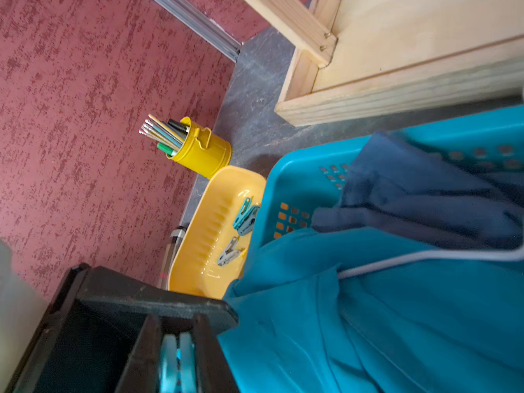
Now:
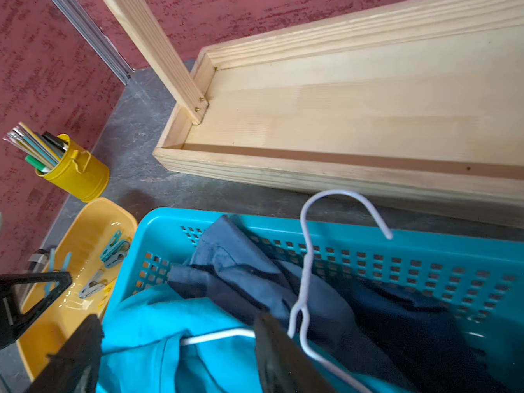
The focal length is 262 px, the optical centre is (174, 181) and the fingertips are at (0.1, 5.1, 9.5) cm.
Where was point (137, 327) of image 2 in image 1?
[281, 265]
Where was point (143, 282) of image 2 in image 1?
[281, 233]
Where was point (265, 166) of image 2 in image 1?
[441, 72]
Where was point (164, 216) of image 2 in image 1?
[298, 158]
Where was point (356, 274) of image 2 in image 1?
out of view
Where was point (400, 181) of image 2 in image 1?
out of view
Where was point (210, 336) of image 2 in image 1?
[382, 263]
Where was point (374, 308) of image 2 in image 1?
out of view
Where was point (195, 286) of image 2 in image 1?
[349, 226]
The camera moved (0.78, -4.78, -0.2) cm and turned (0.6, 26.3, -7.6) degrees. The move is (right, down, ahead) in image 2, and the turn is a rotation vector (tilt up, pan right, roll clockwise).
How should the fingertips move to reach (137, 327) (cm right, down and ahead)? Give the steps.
Same point in image 1: (281, 265)
Lens distortion: small, but non-square pixels can throw off triangulation
Depth ≈ 22.4 cm
Right of the camera ≈ -3.2 cm
Down from the camera ≈ 11.6 cm
Offset = (right, down, depth) - fingertips = (-3.2, 11.6, 22.4) - (0.1, 5.1, 9.5) = (-3.3, 6.5, 12.9) cm
Would the fingertips close on that exact spot? no
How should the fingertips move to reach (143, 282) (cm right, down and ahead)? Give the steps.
Same point in image 1: (281, 233)
Lens distortion: small, but non-square pixels can throw off triangulation
Depth ≈ 30.9 cm
Right of the camera ≈ -3.6 cm
Down from the camera ≈ 11.1 cm
Offset = (right, down, depth) - fingertips = (-3.6, 11.1, 30.9) - (0.1, 5.1, 9.5) = (-3.7, 6.0, 21.4) cm
Would the fingertips close on that exact spot? no
